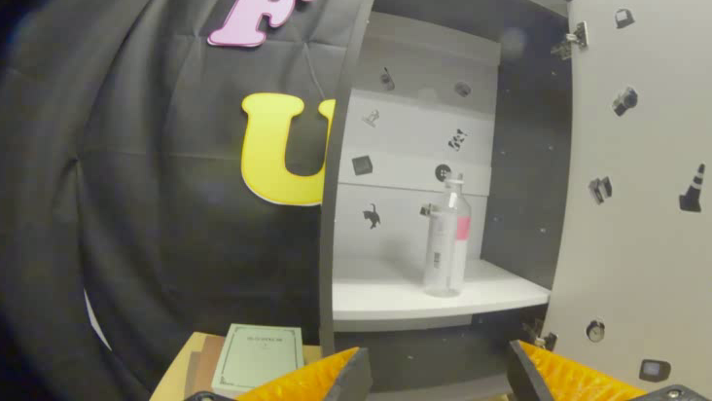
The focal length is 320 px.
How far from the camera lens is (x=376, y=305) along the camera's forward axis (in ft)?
1.310

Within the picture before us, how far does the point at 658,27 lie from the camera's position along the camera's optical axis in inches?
7.84

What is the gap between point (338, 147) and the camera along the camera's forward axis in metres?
0.343

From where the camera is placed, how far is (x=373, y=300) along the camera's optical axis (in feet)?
1.369

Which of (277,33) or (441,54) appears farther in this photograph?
(277,33)

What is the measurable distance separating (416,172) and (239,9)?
79.9 centimetres

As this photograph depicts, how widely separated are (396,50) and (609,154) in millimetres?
525

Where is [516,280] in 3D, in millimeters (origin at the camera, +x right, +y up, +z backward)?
(289, -174, -501)

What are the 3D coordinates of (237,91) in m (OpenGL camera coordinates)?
(-0.337, 0.322, -0.755)

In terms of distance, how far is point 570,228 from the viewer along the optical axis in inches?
15.58

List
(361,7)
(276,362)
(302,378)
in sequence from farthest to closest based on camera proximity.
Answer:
(276,362) → (361,7) → (302,378)

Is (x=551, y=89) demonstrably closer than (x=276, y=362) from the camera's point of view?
Yes

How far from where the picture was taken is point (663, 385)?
164 millimetres

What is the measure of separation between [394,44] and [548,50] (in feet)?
1.132

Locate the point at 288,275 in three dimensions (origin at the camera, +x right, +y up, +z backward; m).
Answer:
(-0.184, -0.219, -0.783)

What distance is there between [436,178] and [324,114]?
35.6 cm

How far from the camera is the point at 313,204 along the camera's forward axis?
780 mm

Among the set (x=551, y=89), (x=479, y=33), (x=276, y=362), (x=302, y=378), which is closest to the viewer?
(x=302, y=378)

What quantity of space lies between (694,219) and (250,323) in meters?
0.968

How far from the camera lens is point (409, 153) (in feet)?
2.139

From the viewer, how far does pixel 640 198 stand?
0.266 m

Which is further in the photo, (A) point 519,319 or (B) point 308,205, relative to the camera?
(B) point 308,205

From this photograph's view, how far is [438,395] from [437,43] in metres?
0.843
